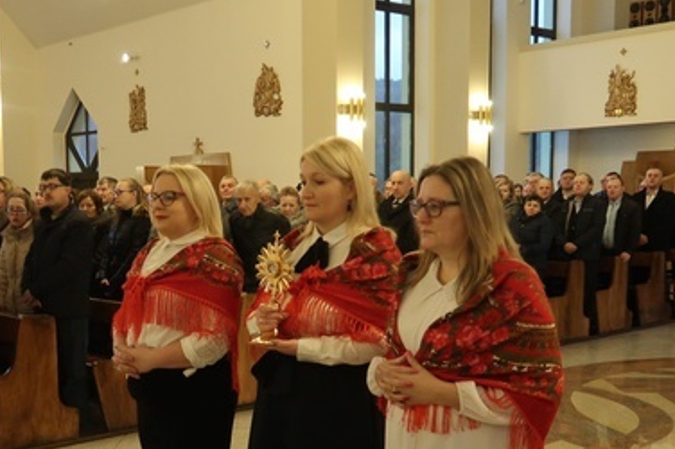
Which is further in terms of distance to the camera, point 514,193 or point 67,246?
point 514,193

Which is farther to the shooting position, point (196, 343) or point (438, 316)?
point (196, 343)

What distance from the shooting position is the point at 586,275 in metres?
9.03

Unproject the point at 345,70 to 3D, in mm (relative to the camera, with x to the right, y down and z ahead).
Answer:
(84, -1977, 12390)

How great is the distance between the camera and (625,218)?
31.3ft

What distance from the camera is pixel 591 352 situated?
8211 millimetres

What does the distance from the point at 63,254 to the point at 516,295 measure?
3.73 metres

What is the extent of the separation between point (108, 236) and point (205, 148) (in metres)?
7.17

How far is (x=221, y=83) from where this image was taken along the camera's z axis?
13.6 meters

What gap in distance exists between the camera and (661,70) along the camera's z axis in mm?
14842

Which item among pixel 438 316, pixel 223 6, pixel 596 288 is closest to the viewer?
pixel 438 316

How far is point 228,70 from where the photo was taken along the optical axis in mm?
13507

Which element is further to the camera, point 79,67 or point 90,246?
point 79,67

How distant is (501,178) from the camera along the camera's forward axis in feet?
30.6

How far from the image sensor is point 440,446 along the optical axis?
1.97m

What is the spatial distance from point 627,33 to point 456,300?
14.2m

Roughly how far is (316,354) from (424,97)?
44.4ft

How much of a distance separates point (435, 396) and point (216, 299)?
3.04 feet

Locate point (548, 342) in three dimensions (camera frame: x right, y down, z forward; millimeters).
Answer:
(437, 248, 1986)

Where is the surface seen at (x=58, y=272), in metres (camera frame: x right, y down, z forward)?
(-1.58, 0.26, 5.13)

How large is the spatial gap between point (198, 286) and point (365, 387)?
1.93 ft

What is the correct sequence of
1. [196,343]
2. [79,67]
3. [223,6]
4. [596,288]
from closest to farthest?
1. [196,343]
2. [596,288]
3. [223,6]
4. [79,67]

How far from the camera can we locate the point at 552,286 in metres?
8.99
